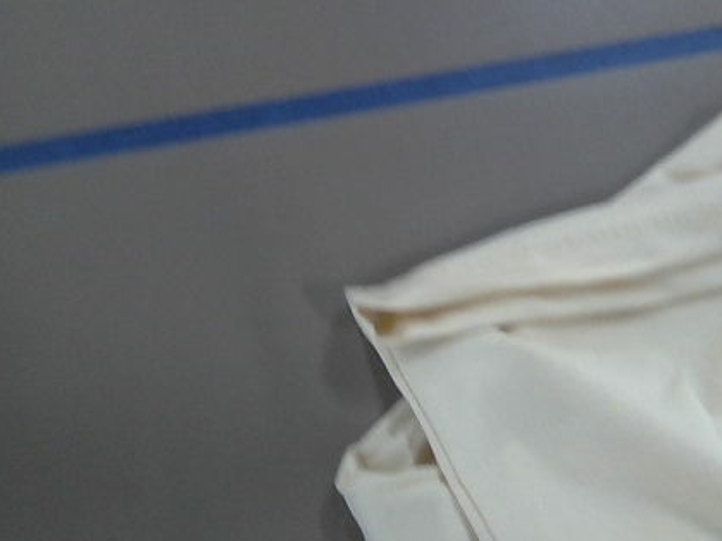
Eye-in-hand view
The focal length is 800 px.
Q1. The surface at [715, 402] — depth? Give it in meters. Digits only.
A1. 0.240

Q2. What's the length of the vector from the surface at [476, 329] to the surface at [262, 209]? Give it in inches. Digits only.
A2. 3.1

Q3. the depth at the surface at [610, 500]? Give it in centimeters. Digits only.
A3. 23.3

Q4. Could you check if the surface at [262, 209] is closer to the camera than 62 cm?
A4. yes

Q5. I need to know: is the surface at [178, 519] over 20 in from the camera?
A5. no

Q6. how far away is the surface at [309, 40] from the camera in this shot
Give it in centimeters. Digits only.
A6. 27.2

